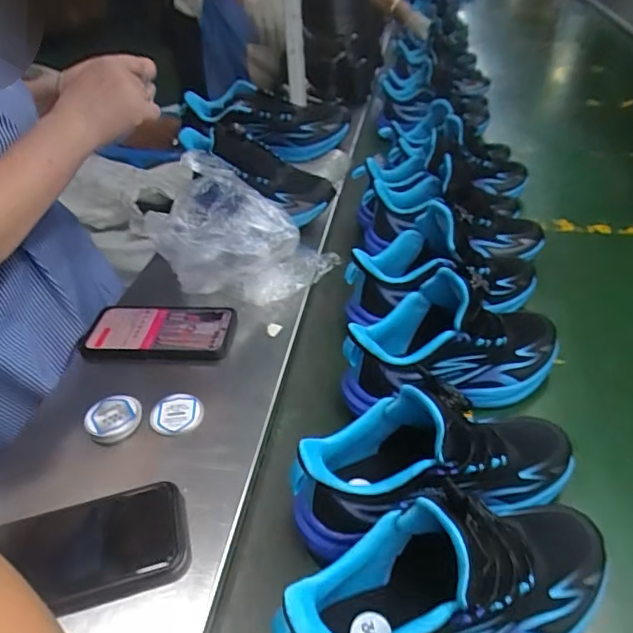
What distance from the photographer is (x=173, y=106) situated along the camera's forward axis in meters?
1.73

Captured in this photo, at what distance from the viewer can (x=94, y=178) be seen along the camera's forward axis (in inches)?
53.81

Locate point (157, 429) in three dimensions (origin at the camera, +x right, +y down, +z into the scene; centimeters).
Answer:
(-15.2, 10.8, 49.8)

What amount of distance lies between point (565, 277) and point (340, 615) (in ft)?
1.85

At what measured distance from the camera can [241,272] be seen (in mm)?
656

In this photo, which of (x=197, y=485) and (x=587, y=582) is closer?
(x=587, y=582)

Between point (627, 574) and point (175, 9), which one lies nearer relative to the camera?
point (627, 574)

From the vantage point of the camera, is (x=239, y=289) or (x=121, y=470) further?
(x=239, y=289)

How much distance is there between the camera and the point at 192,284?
67.0 cm

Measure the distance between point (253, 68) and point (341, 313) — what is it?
107.3cm

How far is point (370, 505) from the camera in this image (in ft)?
1.21

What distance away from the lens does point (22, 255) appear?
22.48 inches

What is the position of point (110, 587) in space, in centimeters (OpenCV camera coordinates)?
(-14.8, 19.6, 37.6)

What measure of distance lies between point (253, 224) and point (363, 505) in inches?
16.91

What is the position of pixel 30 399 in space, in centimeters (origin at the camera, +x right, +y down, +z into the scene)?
(-31.4, 9.1, 57.3)

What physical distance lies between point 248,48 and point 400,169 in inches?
30.46

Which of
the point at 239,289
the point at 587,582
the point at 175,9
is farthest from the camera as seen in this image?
the point at 175,9

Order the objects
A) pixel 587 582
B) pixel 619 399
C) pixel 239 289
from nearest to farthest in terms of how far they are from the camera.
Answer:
pixel 587 582
pixel 619 399
pixel 239 289

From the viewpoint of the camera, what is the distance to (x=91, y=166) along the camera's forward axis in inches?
55.05

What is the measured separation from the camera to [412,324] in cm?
52.9

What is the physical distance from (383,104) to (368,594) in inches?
39.92

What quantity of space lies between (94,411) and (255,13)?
38.13 inches

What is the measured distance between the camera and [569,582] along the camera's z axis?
35.1 cm
